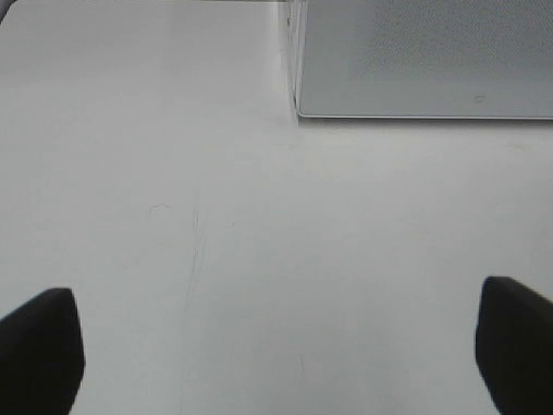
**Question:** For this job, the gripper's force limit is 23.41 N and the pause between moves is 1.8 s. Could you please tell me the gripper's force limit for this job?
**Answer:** 23.41 N

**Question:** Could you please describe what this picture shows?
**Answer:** A pale, lightly scratched surface with part of a grey, box-like object at the top right and two dark gripper fingers at the lower edges.

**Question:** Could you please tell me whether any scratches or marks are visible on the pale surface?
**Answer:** Yes, there are some faint marks on it.

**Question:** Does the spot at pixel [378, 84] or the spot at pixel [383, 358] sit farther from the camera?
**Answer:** The spot at pixel [378, 84]

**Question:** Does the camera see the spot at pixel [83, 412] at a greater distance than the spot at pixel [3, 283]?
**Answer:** No

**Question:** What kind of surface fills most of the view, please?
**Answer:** A plain, whitish flat surface

